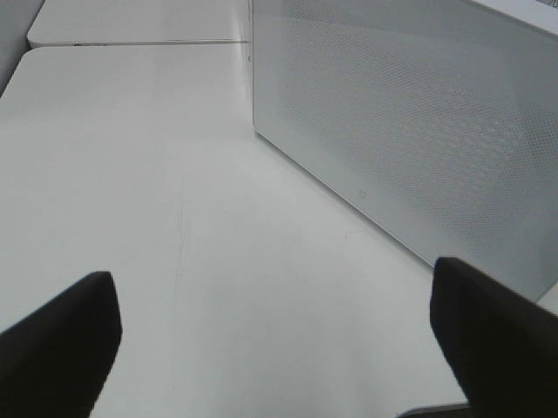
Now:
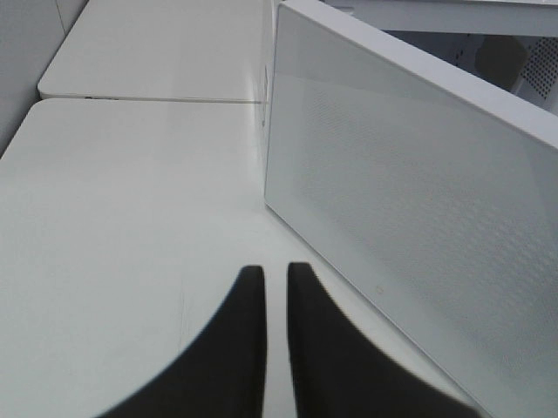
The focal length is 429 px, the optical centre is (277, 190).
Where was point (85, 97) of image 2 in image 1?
[74, 45]
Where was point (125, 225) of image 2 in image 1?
[122, 157]
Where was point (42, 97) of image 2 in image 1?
[32, 46]
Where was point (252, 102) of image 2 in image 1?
[239, 42]
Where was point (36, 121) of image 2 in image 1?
[28, 68]
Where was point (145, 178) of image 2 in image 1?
[138, 114]
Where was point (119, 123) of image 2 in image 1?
[109, 66]
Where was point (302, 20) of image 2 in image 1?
out of view
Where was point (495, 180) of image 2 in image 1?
[456, 59]
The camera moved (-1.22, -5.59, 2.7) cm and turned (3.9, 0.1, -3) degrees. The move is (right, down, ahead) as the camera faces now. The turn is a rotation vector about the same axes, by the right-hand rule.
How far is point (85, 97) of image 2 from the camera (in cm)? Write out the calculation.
Same point in image 1: (74, 45)
Lens distortion: small
Without the rotation = (74, 45) rotated by (-3.9, -0.1, 3) degrees = (84, 67)
Disparity in y = 67 - 97 = -30 px
Pixels from centre = 67 - 190 = -123 px
Depth = (focal length · move down - pixels from centre · move ahead) / disparity = (429 · (-5.59) - (-123) · 2.7) / (-30) = (-2398.11 - (-332.1)) / (-30) = -2066.01 / (-30) = 68.9 cm
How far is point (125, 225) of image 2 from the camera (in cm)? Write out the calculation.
Same point in image 1: (122, 157)
Lens distortion: small
Without the rotation = (122, 157) rotated by (-3.9, -0.1, 3) degrees = (123, 178)
Disparity in y = 178 - 225 = -47 px
Pixels from centre = 178 - 190 = -12 px
Depth = (focal length · move down - pixels from centre · move ahead) / disparity = (429 · (-5.59) - (-12) · 2.7) / (-47) = (-2398.11 - (-32.4)) / (-47) = -2365.71 / (-47) = 50.3 cm
